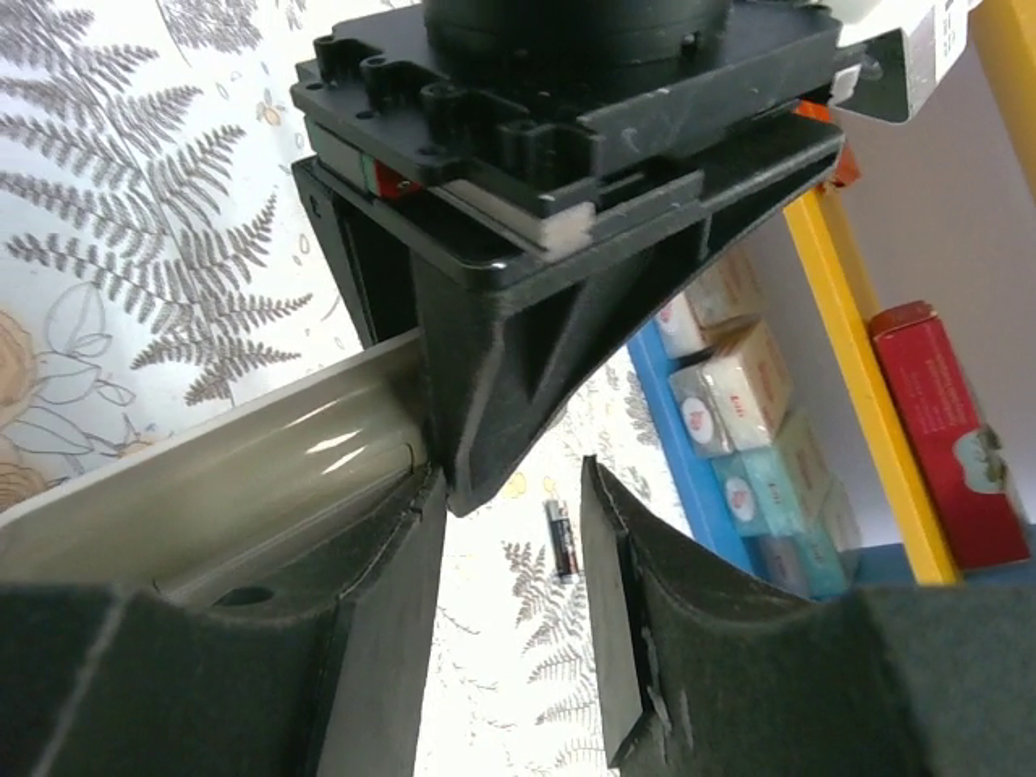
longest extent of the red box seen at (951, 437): 0.192 m
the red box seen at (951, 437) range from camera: 0.425 m
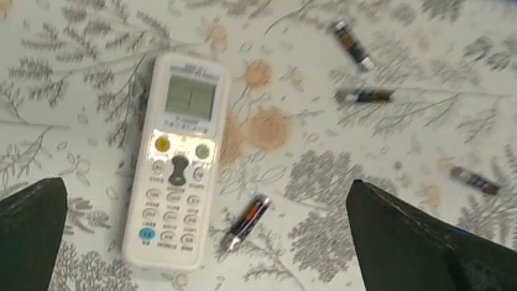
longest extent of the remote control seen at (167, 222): 0.127 m
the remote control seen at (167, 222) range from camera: 0.285 m
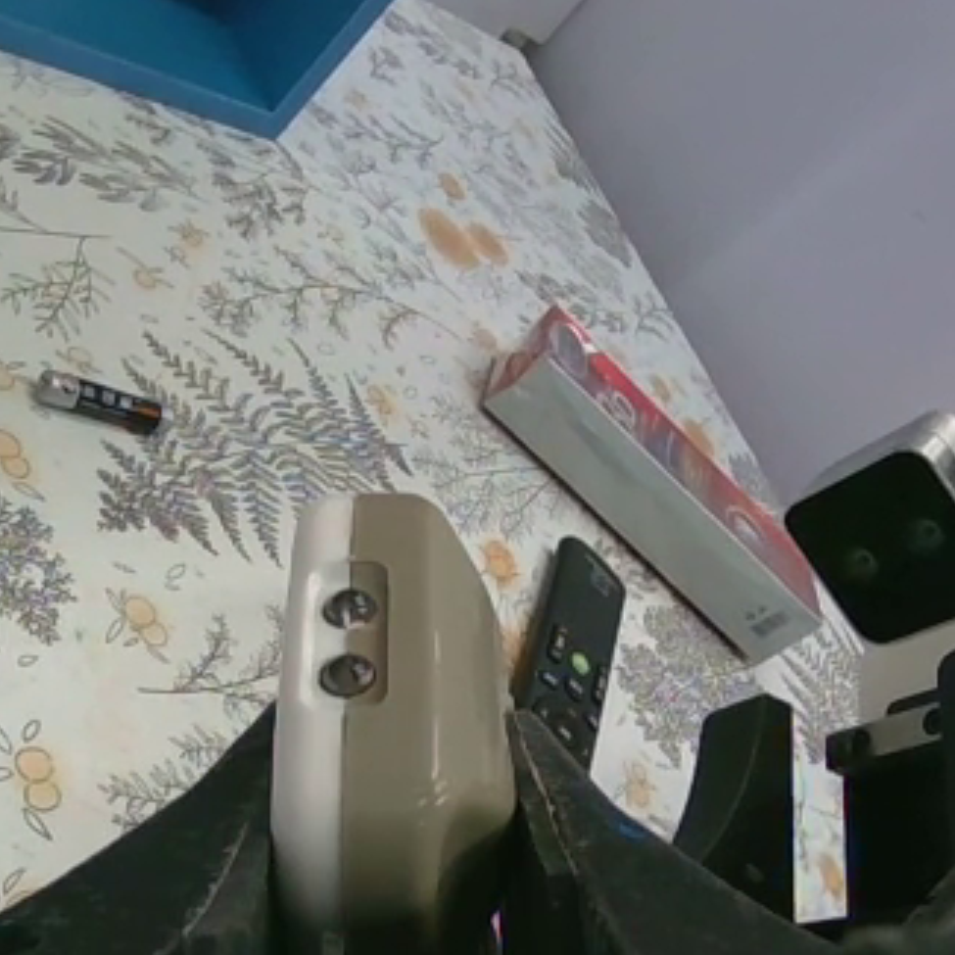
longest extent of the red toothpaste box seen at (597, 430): 0.197 m
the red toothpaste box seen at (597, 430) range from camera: 0.512 m
